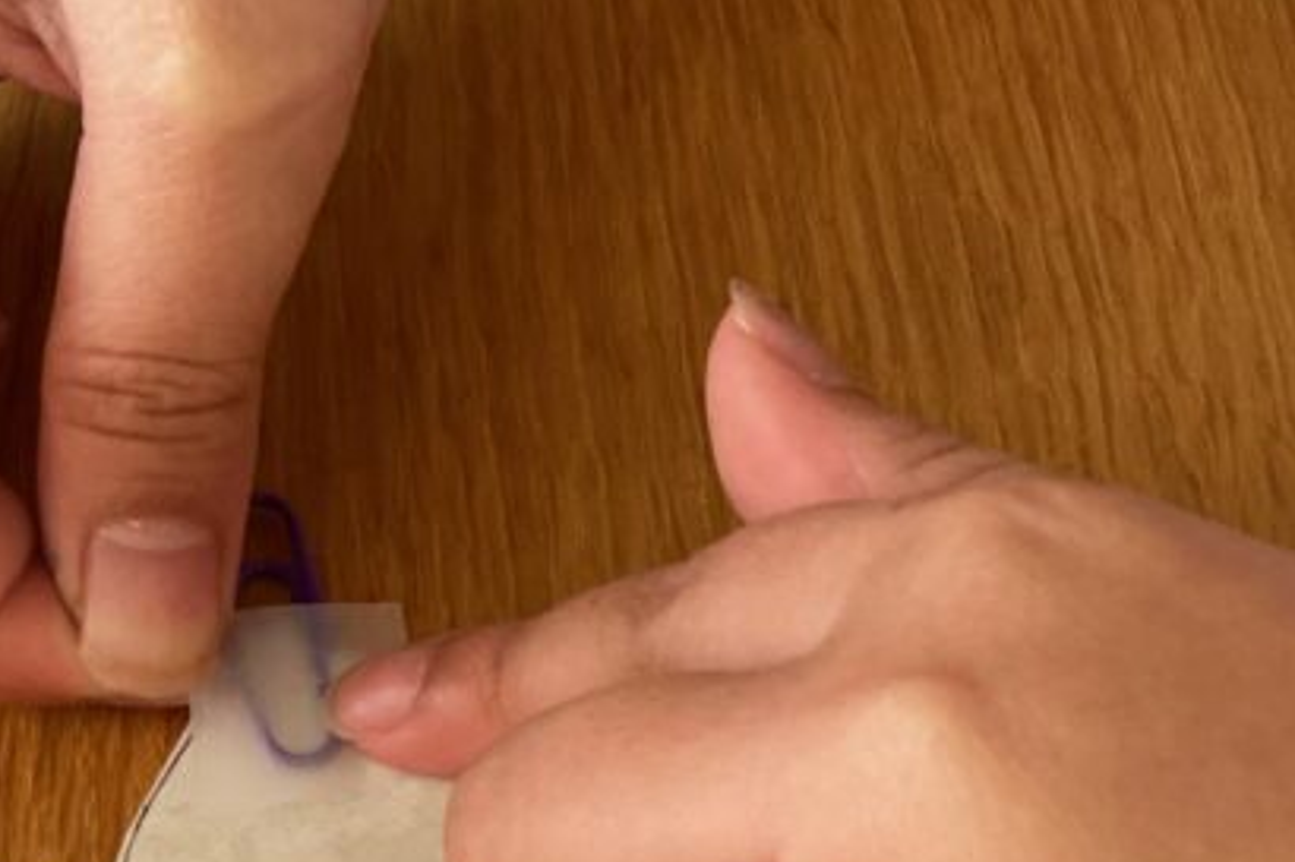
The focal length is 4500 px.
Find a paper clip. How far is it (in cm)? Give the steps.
Pixel: (266, 661)
Edges: (270, 494), (295, 768)
Span in the image = √((295 - 270)² + (768 - 494)²) = 275 px
Physical span ≈ 2.4 cm
Distance from the camera = focal length · physical span / span in the image = 4500 · 2.4 / 275 = 39.3 cm
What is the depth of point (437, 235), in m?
0.422
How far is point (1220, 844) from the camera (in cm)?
34.8
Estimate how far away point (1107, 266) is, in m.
0.417
